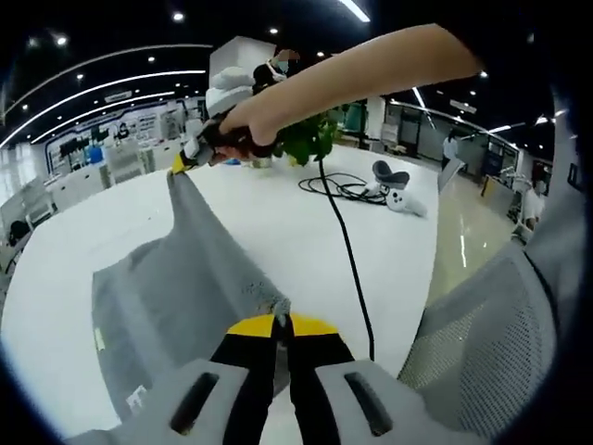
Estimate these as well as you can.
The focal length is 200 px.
1. The point at <246, 121> or the point at <387, 190>: which one is farther away from the camera?
A: the point at <387, 190> B: the point at <246, 121>
A
2. Which would the camera see as farther away: the point at <182, 356> or the point at <294, 243>?
A: the point at <294, 243> B: the point at <182, 356>
A
3. Where along the depth axis is the point at <389, 367>, counting from the camera?
A: 54.7 cm B: 8.9 cm C: 16.3 cm D: 29.9 cm
C
4. Measure the straight-line distance from the point at <294, 243> to the point at <182, 356>.
A: 27.3 cm B: 42.8 cm
A
5. how far past the point at <193, 352> is the point at <175, 130>, depth-wise
A: 972.5 cm B: 126.3 cm C: 249.5 cm D: 492.5 cm
C
